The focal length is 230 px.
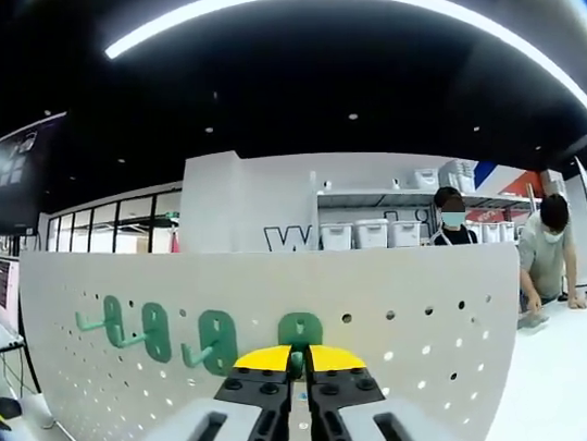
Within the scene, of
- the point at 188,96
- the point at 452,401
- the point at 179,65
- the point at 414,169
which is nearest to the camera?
the point at 452,401

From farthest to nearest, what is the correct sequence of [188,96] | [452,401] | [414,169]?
[414,169] → [188,96] → [452,401]

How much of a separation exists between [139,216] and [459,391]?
444.4cm

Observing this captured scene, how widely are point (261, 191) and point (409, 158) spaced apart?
1.993 meters

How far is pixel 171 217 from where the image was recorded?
3336 mm

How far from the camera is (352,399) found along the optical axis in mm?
58

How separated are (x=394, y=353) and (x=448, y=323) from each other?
0.132 ft

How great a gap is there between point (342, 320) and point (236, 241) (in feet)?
8.516

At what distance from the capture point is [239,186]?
9.233 ft

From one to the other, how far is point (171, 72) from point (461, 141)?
12.229 ft

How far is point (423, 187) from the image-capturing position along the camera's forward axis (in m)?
2.167

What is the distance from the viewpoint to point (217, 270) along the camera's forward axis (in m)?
0.131

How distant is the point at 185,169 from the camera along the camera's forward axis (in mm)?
2835

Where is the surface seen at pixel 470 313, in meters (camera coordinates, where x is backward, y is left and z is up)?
(-0.108, -0.116, -0.058)

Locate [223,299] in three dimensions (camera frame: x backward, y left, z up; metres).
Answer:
(-0.127, 0.042, -0.047)

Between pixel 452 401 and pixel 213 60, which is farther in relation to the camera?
pixel 213 60

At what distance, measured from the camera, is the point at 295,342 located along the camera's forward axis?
0.117 meters

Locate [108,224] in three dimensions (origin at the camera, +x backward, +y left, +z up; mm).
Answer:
(-3511, 3717, -8)

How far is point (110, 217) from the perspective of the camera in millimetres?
3527

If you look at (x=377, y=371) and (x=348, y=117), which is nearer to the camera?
(x=377, y=371)

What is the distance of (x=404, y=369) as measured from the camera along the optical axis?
107mm

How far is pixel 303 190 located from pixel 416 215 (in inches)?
56.41

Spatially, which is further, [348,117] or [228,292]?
[348,117]
